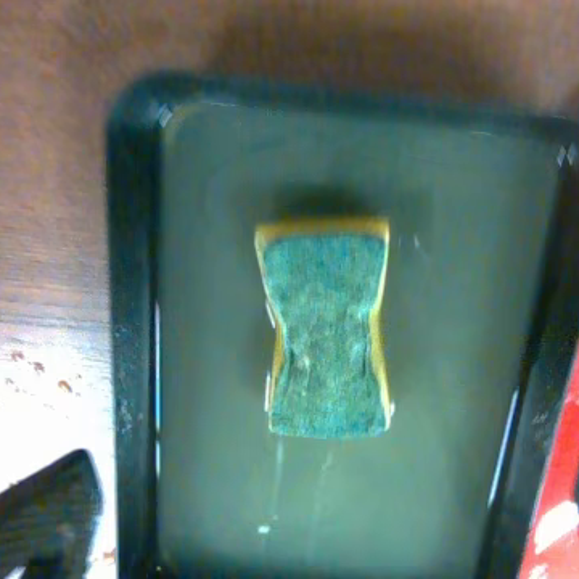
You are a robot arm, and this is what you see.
if the hand moves 20 cm straight ahead, does it still fall short of the sponge at pixel (324,256)
(A) Yes
(B) No
(B)
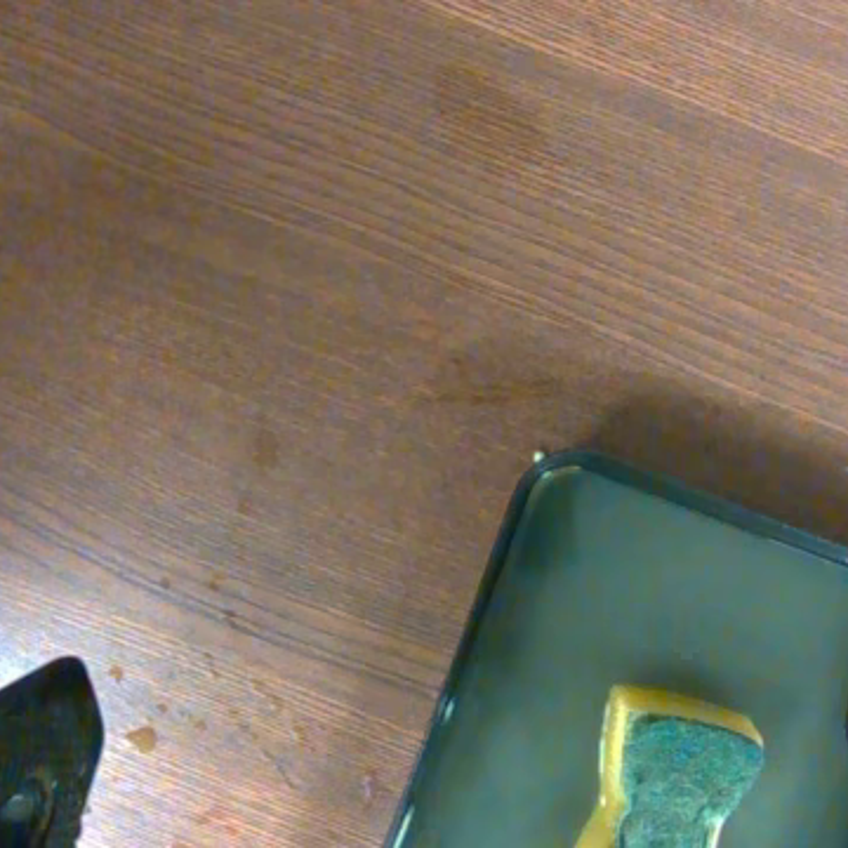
if the hand moves 6 cm straight ahead, does it still fall short of the sponge at pixel (679,745)
(A) Yes
(B) No
(A)
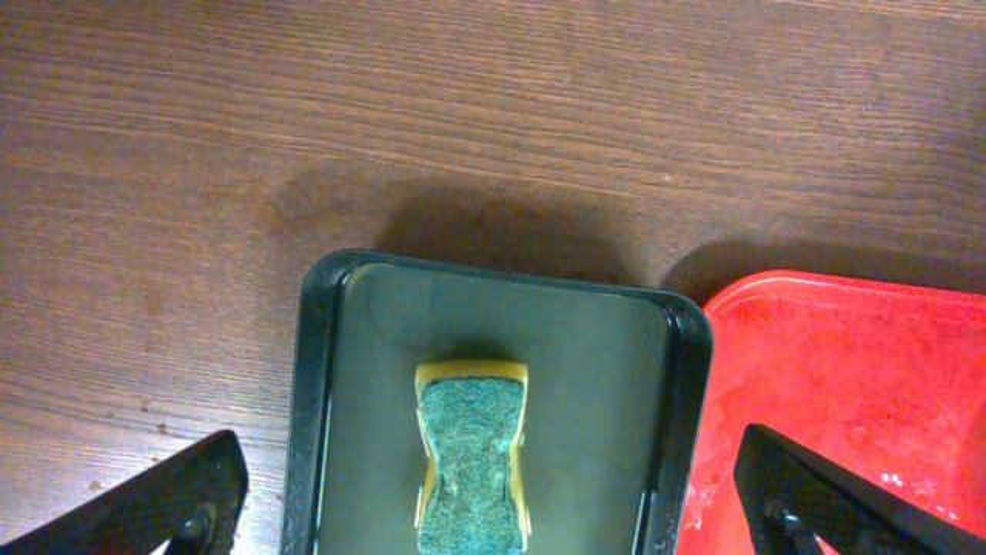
if the hand moves 7 cm straight ahead, does it still fall short of the red tray at pixel (851,363)
(A) Yes
(B) No
(A)
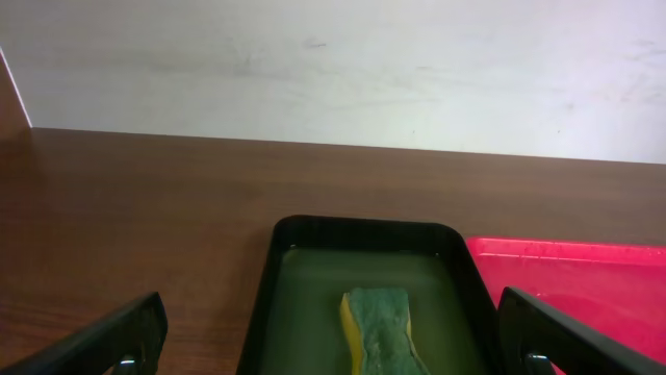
if the hand moves 29 cm straight ahead, does it still fall short of the red tray at pixel (599,280)
(A) Yes
(B) No
(B)
